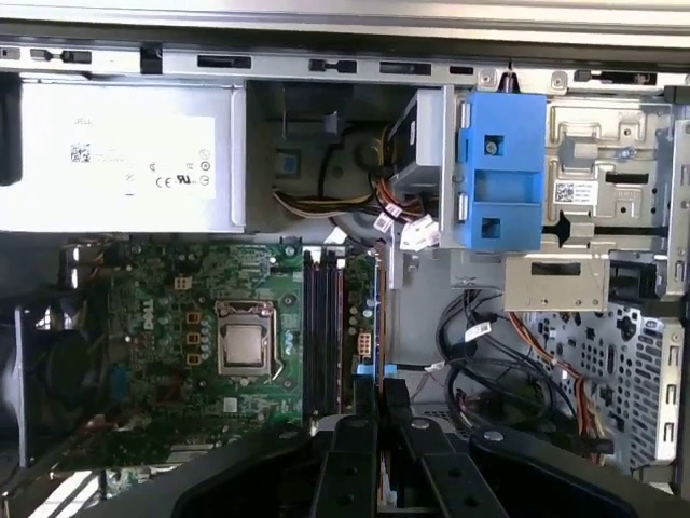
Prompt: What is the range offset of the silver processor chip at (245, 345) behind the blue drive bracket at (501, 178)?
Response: about 14.3 centimetres

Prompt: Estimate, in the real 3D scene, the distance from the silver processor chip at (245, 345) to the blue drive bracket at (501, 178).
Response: about 25.2 centimetres

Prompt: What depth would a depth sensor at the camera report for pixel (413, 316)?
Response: about 39.9 centimetres

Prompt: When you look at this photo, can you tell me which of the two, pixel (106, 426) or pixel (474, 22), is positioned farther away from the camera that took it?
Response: pixel (106, 426)

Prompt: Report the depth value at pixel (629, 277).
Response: about 26.2 centimetres

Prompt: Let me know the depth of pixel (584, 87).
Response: about 22.6 centimetres

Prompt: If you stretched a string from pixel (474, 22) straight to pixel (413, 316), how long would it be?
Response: about 25.5 centimetres

